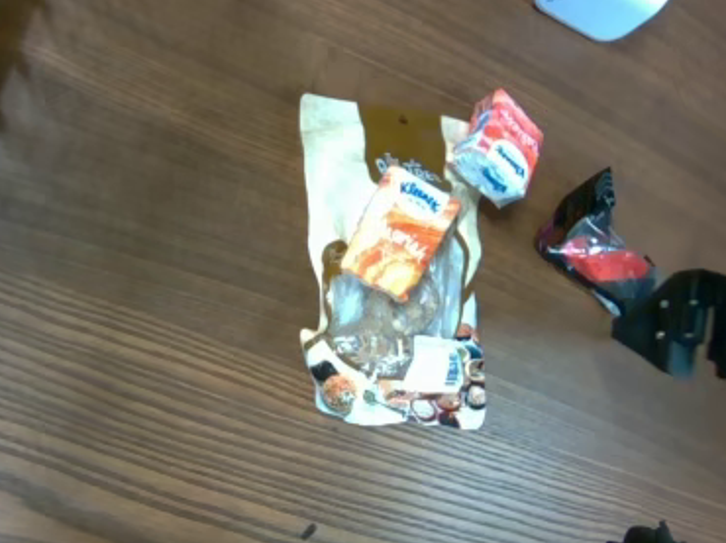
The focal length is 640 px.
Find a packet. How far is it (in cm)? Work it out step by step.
Pixel: (395, 355)
Edges: (393, 110), (393, 422)
Span in the image = 422 - 110 = 312 px
Physical span ≈ 22.2 cm
Distance from the camera = focal length · physical span / span in the image = 640 · 22.2 / 312 = 45.5 cm
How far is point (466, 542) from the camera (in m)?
0.486
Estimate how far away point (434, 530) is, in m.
0.477
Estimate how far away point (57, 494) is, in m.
0.389
